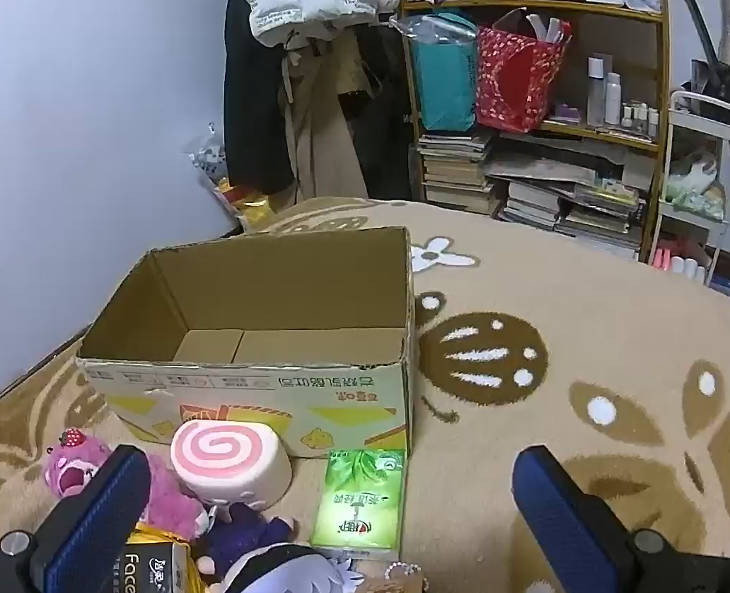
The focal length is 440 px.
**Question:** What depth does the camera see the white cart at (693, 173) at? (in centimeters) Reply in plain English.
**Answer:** The white cart at (693, 173) has a depth from the camera of 83 cm.

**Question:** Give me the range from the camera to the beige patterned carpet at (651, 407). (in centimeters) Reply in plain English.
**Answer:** The beige patterned carpet at (651, 407) is at a depth of 30 cm.

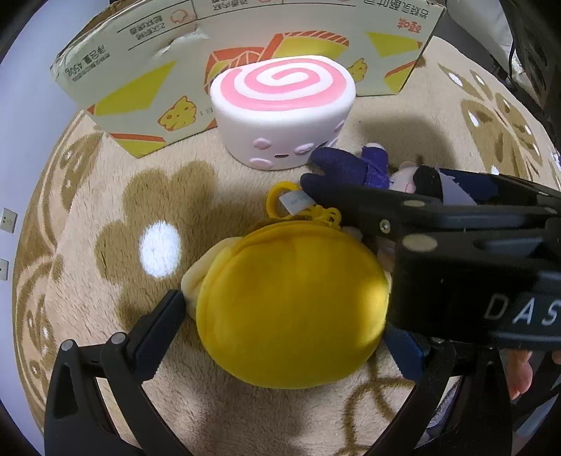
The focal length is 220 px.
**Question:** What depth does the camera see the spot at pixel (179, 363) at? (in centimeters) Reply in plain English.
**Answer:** The spot at pixel (179, 363) has a depth from the camera of 10 cm.

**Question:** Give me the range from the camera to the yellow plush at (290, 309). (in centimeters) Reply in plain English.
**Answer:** The yellow plush at (290, 309) is at a depth of 7 cm.

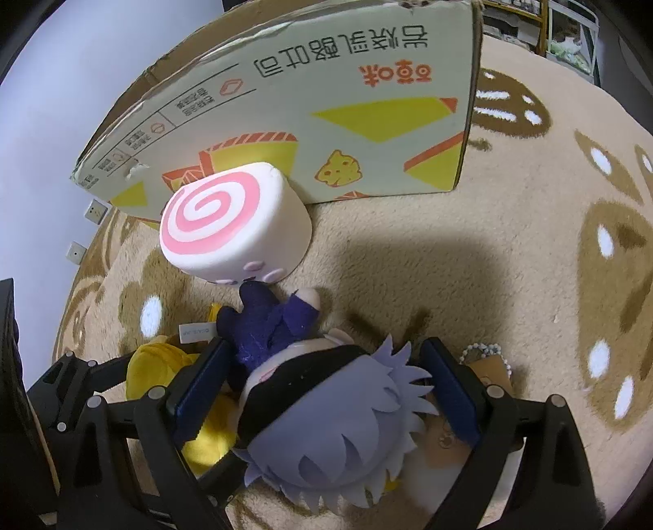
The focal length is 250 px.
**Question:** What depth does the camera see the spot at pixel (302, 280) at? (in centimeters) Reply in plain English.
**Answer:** The spot at pixel (302, 280) has a depth from the camera of 14 cm.

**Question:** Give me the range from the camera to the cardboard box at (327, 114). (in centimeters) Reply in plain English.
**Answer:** The cardboard box at (327, 114) is at a depth of 8 cm.

